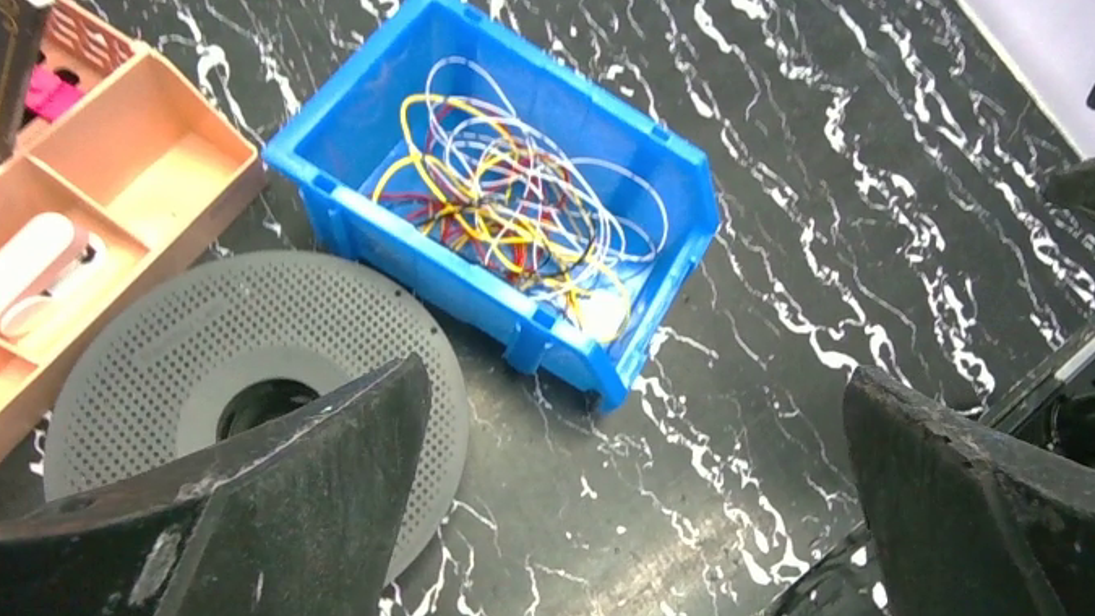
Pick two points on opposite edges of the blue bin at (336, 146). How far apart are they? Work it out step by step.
True size ~ 24.1 cm
Edge pixels: (329, 81), (672, 300)
Apparent size = sqrt((672 - 329)**2 + (300 - 81)**2) = 407 px
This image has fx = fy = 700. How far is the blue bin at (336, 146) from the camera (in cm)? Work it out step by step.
Depth = focal length * true size / apparent size = 700 * 24.1 / 407 = 41.4 cm
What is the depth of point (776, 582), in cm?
47.5
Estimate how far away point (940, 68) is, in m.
0.686
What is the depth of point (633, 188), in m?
0.483
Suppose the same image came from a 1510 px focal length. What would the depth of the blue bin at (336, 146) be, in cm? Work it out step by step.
Depth = focal length * true size / apparent size = 1510 * 24.1 / 407 = 89.4 cm
